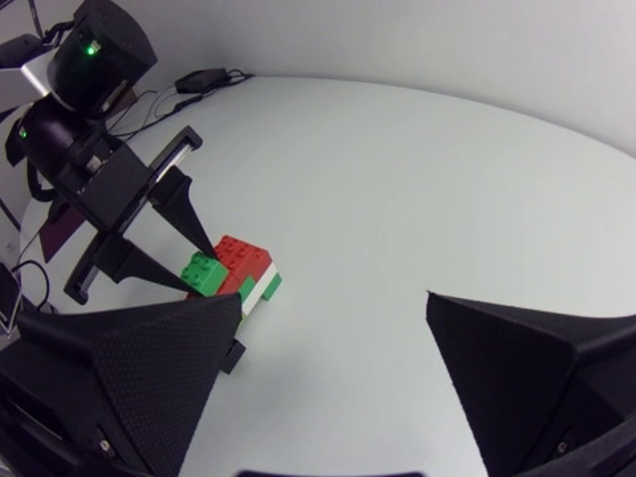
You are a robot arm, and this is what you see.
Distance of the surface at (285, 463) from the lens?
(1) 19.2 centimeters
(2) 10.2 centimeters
(1) 19.2 centimeters

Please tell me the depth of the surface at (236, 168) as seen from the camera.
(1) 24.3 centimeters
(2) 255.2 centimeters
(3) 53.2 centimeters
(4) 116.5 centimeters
(3) 53.2 centimeters

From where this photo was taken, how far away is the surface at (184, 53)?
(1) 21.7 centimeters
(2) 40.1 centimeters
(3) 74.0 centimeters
(3) 74.0 centimeters

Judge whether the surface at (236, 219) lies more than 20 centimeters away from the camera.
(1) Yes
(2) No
(1) Yes

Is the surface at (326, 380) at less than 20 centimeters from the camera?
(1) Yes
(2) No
(2) No

